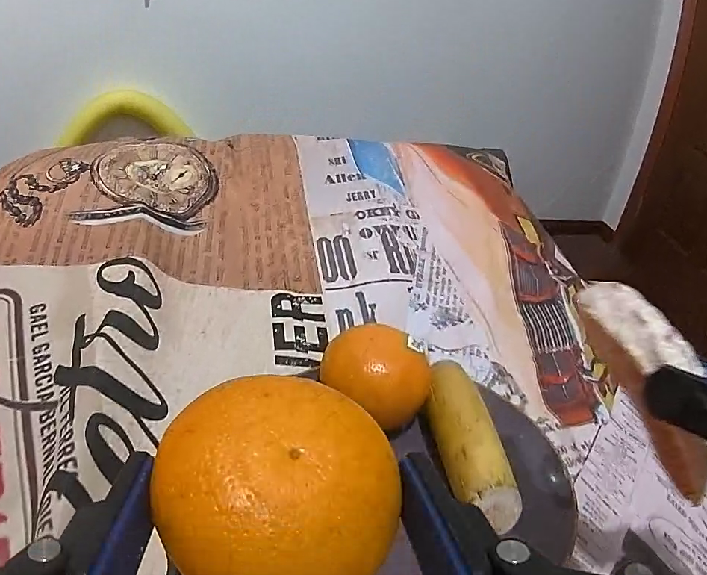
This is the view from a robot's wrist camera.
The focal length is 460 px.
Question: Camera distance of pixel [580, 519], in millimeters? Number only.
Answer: 232

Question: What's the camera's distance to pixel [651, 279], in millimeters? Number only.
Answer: 1851

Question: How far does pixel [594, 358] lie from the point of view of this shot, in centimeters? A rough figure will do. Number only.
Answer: 36

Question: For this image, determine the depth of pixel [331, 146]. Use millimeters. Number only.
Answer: 533

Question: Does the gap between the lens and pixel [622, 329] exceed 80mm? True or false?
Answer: True

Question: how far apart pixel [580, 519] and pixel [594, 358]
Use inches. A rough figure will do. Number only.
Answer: 7

